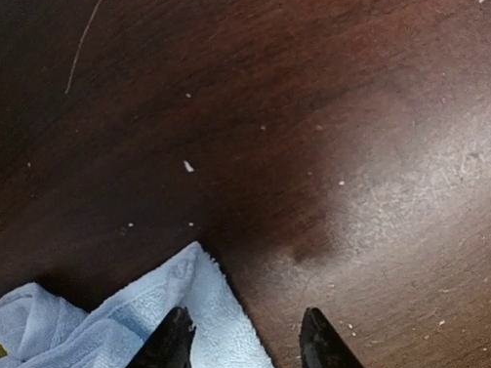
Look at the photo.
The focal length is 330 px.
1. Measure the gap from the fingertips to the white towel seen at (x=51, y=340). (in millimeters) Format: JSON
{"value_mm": 93}
